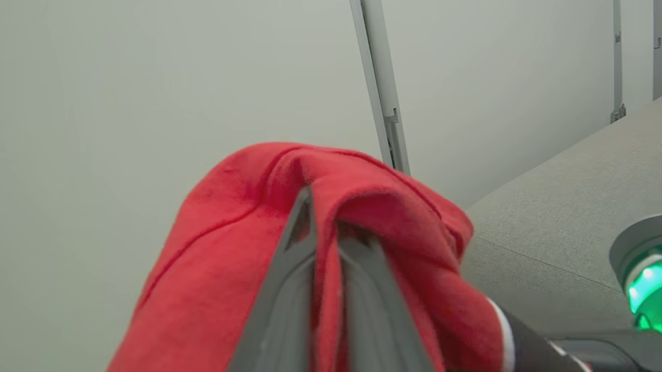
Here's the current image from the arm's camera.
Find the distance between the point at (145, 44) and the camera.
roughly 21 inches
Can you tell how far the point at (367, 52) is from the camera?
roughly 29 inches
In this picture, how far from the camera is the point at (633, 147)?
roughly 24 inches
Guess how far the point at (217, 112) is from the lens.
roughly 24 inches
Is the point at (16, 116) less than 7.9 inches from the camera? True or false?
false
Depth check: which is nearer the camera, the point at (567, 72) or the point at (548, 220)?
the point at (548, 220)
